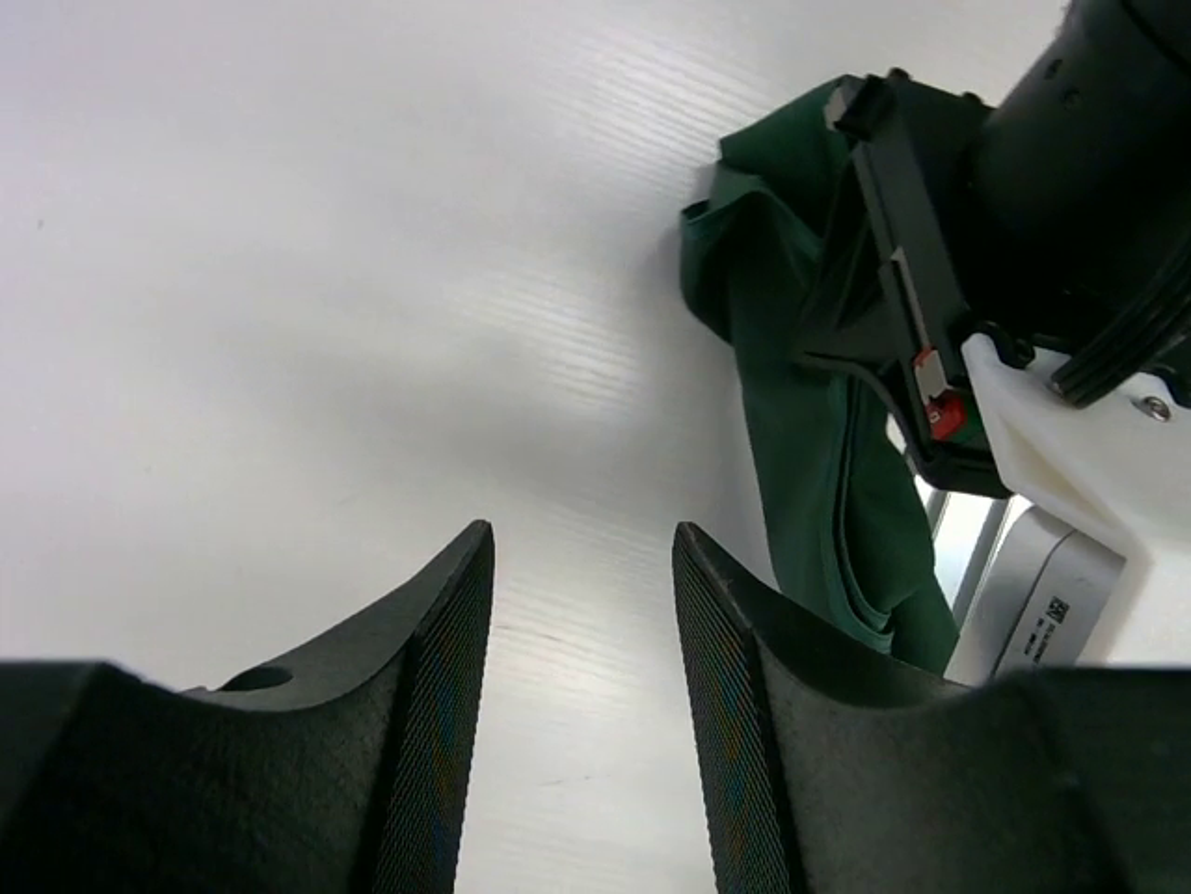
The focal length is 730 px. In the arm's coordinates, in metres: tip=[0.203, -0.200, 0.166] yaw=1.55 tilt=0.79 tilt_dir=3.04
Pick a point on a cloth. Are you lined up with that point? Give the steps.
Cloth: at (845, 516)
Going straight down, the gripper lands at: (554, 462)
Error right in the picture ≈ 0.086 m
Error up in the picture ≈ -0.008 m
Picture right, in the arm's axes = (cos(yaw), sin(yaw)) = (cos(1.55), sin(1.55)) = (0.021, 1.000)
Picture up, in the arm's axes = (-sin(yaw), cos(yaw)) = (-1.000, 0.021)
Move = error right × picture right + error up × picture up = 0.086 × (0.021, 1.000) + (-0.008) × (-1.000, 0.021) = (0.010, 0.086) m
Target = tip + move = (0.203, -0.200) + (0.010, 0.086) = (0.213, -0.114) m
Distance to move = √(0.010² + 0.086²) = 0.087 m
Lined up (within 0.02 m)? 0.087 ≥ 0.02, so no
